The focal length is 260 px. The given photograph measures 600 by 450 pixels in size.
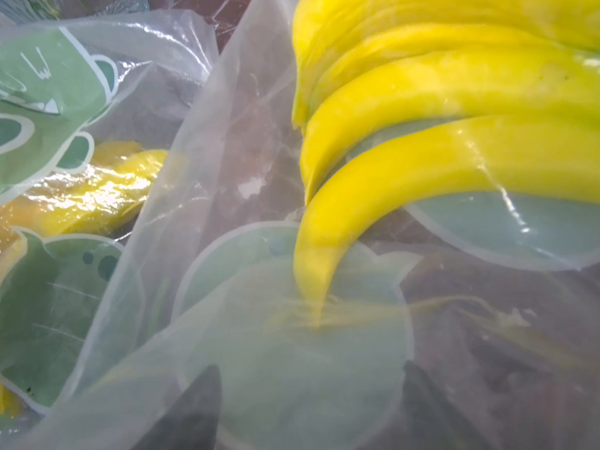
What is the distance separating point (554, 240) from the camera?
0.366 feet

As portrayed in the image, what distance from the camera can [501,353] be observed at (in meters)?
0.106

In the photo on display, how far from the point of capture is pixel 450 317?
0.117 m

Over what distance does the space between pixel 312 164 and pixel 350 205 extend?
0.108 ft

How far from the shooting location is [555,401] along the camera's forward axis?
96mm

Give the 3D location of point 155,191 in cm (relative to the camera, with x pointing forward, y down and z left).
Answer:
(18.6, -2.1, 9.9)

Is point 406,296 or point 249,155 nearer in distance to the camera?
point 406,296

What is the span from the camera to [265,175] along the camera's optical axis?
18.1cm

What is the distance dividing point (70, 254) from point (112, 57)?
12.9 centimetres

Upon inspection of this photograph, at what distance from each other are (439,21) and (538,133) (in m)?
0.068

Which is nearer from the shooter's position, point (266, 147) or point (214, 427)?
point (214, 427)

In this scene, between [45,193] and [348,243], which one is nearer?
[348,243]

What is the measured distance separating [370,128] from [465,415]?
0.130 meters

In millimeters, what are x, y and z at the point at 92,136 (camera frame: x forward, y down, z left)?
(175, -54, 133)

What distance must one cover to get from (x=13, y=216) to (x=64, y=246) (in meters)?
0.034

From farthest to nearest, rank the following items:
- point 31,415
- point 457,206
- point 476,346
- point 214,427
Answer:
point 31,415 → point 457,206 → point 476,346 → point 214,427

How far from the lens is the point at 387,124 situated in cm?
14.1

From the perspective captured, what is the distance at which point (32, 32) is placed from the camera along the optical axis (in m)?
0.195

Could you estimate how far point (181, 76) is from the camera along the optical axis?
0.181 meters

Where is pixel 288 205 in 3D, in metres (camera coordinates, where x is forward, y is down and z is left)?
(0.166, -0.011, 0.007)

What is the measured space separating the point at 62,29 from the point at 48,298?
0.170 meters

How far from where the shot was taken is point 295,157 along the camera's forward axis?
17.7cm

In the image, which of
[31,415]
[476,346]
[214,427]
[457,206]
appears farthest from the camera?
[31,415]
